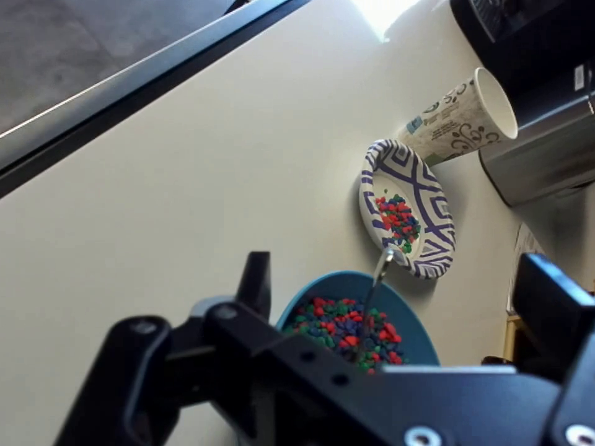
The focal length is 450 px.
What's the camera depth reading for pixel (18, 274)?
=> ~23.3 cm
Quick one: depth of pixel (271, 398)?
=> ~9.4 cm
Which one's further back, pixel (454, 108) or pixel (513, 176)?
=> pixel (513, 176)
